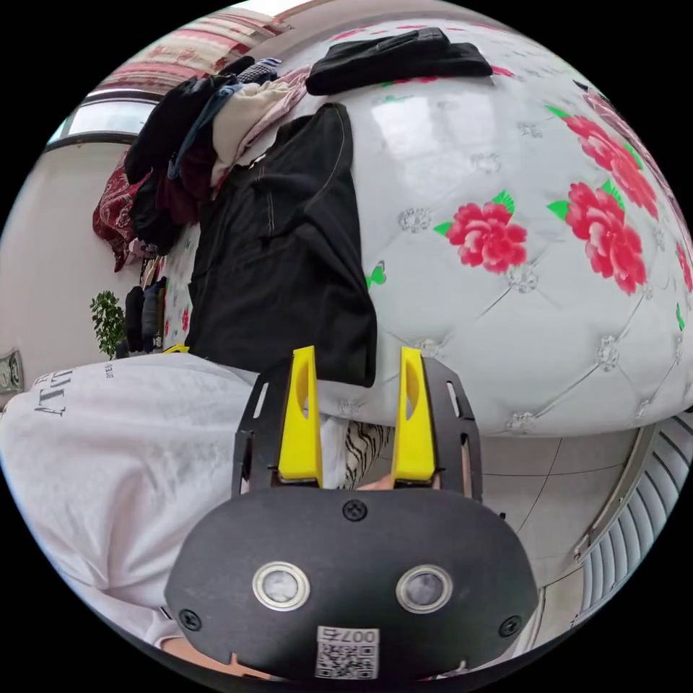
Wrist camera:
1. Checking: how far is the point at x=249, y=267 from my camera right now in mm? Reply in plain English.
It's 354mm away.
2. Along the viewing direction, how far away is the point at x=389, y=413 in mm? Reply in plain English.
It's roughly 248mm from the lens.
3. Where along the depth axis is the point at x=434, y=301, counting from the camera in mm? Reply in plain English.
That's 206mm.
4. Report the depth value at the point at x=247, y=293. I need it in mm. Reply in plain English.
About 352mm.
